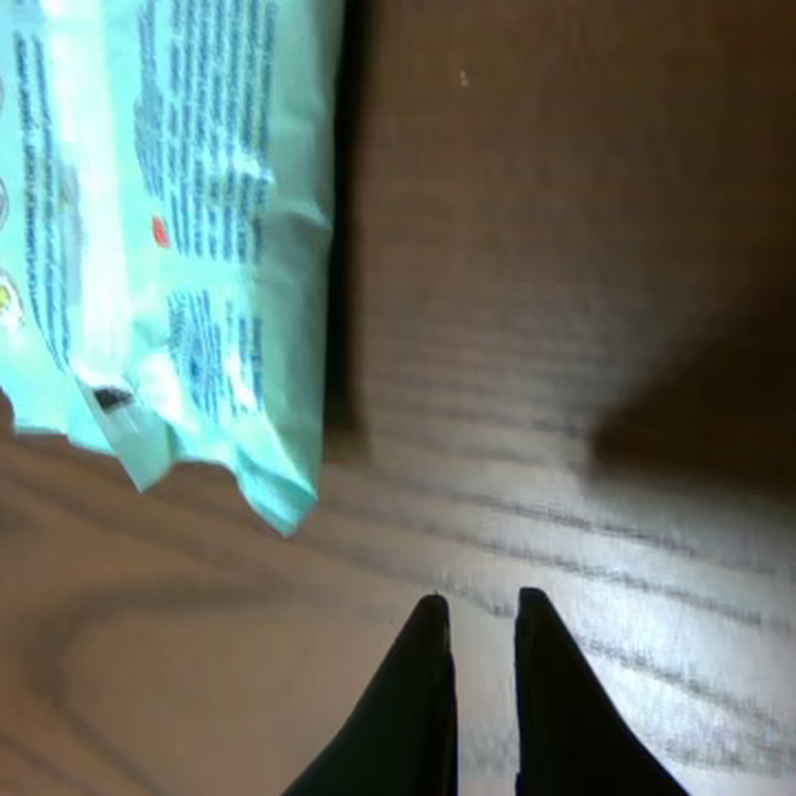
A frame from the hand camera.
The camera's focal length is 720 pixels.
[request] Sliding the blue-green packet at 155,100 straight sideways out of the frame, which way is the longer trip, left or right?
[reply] right
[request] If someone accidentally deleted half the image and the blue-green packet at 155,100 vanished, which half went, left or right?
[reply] left
